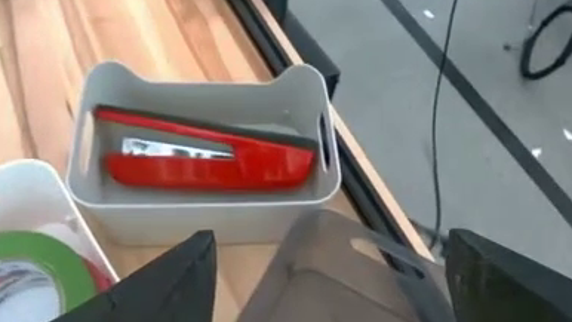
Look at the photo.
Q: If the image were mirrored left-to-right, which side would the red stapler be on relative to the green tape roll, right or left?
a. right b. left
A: b. left
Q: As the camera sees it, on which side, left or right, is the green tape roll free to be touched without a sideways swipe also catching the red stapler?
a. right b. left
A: b. left
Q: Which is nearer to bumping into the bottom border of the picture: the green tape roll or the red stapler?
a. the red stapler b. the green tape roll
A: b. the green tape roll
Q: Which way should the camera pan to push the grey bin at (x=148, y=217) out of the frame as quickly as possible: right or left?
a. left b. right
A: b. right
